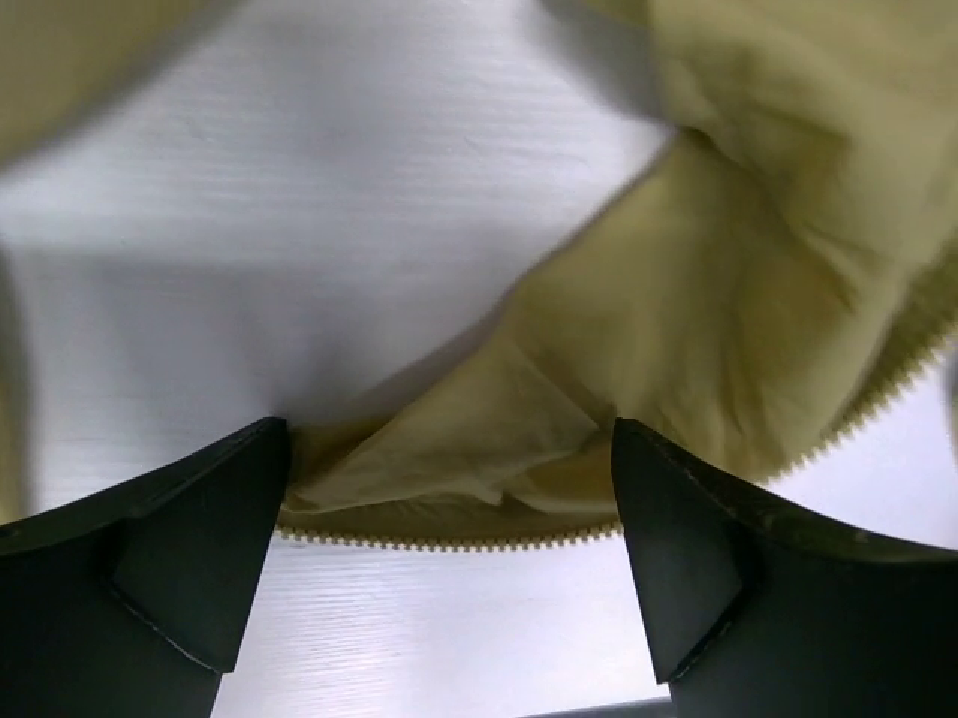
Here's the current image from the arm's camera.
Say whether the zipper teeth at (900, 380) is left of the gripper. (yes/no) No.
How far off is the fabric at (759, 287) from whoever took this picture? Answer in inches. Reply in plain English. The fabric at (759, 287) is at a depth of 5.4 in.
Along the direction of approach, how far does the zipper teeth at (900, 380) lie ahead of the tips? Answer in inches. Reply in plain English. Along the gripper's pointing direction, the zipper teeth at (900, 380) lies ahead of the fingertips by 0.5 in.
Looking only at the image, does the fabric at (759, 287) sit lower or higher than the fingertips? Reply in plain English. In the image, the fabric at (759, 287) appears higher than the fingertips.
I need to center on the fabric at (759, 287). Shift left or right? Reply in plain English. Aligning the TCP with the fabric at (759, 287) requires a shift to the right.
